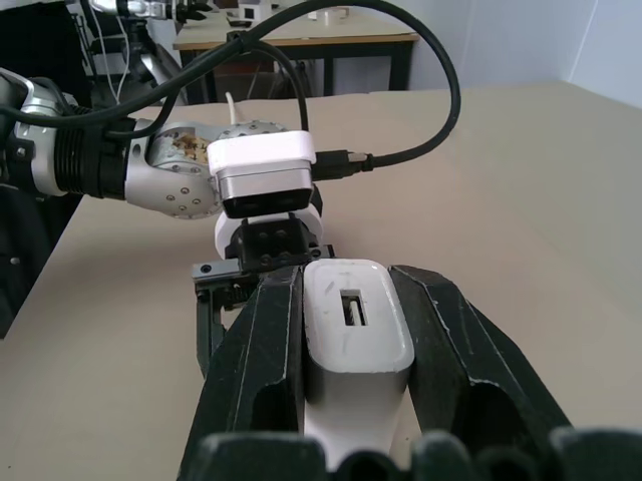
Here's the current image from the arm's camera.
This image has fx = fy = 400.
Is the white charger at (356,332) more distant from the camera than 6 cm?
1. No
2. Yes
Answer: 2
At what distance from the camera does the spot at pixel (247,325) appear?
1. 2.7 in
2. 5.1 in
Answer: 1
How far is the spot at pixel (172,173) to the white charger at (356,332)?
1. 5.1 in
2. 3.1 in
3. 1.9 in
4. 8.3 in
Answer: 4
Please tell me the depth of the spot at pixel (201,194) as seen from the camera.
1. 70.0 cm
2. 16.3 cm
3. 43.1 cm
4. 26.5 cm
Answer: 4
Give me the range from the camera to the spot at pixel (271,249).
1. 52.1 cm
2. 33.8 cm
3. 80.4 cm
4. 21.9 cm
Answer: 4
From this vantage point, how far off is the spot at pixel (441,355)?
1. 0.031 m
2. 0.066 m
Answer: 2
